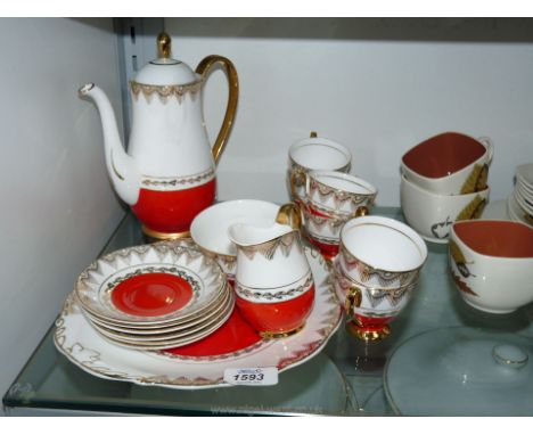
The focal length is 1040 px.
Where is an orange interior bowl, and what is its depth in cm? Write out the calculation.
Position in the image: (443, 155)
Edge pixels: (403, 163), (483, 146)
Span in the image = √((483 − 403)² + (163 − 146)²) = 82 px
Physical span ≈ 8.6 cm
Depth = focal length × physical span ÷ span in the image = 1040 × 8.6 ÷ 82 = 109.1 cm
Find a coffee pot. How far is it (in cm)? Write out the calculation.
Position in the image: (165, 142)
Edge pixels: (158, 238), (167, 35)
Span in the image = √((167 − 158)² + (238 − 35)²) = 203 px
Physical span ≈ 19.6 cm
Depth = focal length × physical span ÷ span in the image = 1040 × 19.6 ÷ 203 = 100.4 cm
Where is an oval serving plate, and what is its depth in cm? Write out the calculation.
Position in the image: (205, 351)
Edge pixels: (71, 360), (337, 326)
Span in the image = √((337 − 71)² + (360 − 326)²) = 268 px
Physical span ≈ 22.8 cm
Depth = focal length × physical span ÷ span in the image = 1040 × 22.8 ÷ 268 = 88.5 cm
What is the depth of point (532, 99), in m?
1.091
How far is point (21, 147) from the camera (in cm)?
88.1
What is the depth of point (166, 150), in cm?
99.5
